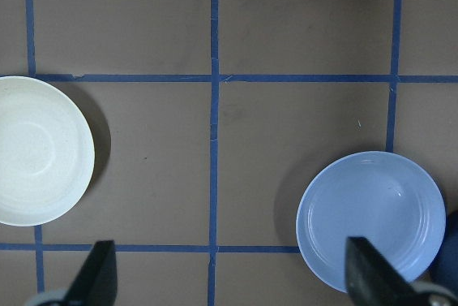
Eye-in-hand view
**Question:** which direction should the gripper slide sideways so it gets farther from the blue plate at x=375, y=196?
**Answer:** left

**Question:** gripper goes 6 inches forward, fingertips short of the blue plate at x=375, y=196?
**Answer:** yes

